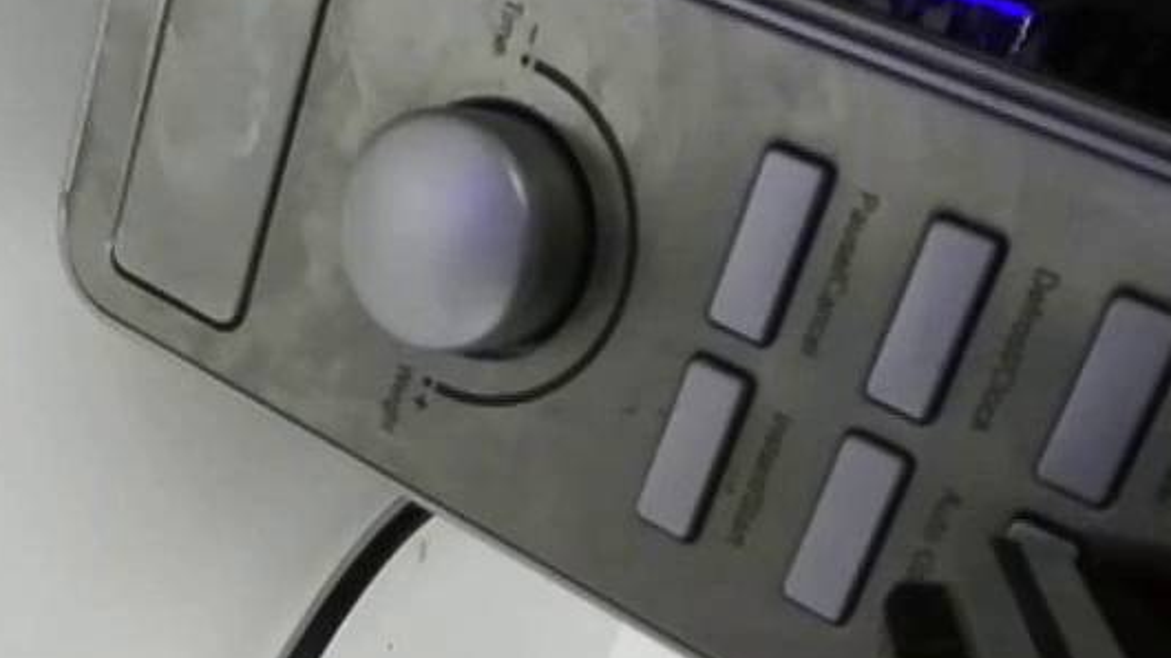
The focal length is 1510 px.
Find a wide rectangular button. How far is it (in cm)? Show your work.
Location: (862, 493)
Edges: (810, 610), (881, 443)
Apparent size = √((881 - 810)² + (610 - 443)²) = 181 px
Real size ≈ 2.2 cm
Depth = focal length × real size / apparent size = 1510 × 2.2 / 181 = 18.4 cm
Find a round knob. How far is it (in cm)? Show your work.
Location: (469, 210)
Edges: (466, 104), (466, 352)
Apparent size = 352 - 104 = 248 px
Real size ≈ 3.0 cm
Depth = focal length × real size / apparent size = 1510 × 3.0 / 248 = 18.3 cm
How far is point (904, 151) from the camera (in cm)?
16.8
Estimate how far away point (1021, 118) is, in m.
0.162
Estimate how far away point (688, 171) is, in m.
0.180
